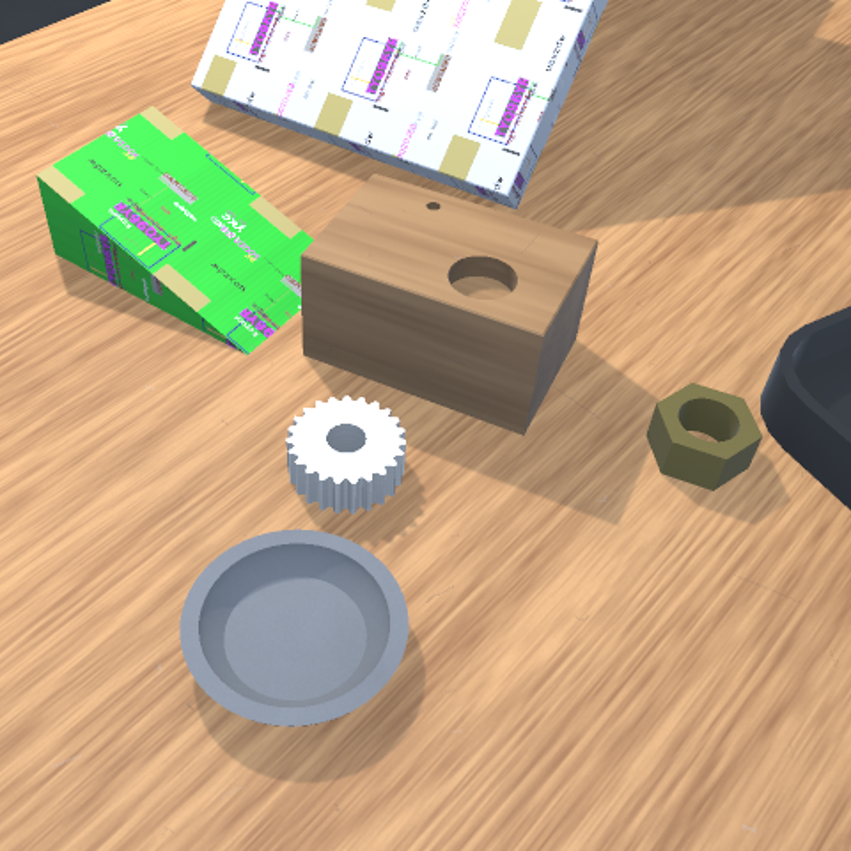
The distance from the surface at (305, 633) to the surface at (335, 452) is 2.0 in.
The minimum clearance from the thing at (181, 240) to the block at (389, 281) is 0.3 in.
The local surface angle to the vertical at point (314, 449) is 90°.
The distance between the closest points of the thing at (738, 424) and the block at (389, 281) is 1.2 in.
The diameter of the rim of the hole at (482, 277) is 0.8 in.
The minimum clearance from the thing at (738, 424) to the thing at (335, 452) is 2.8 in.
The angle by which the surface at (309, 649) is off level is 0°.
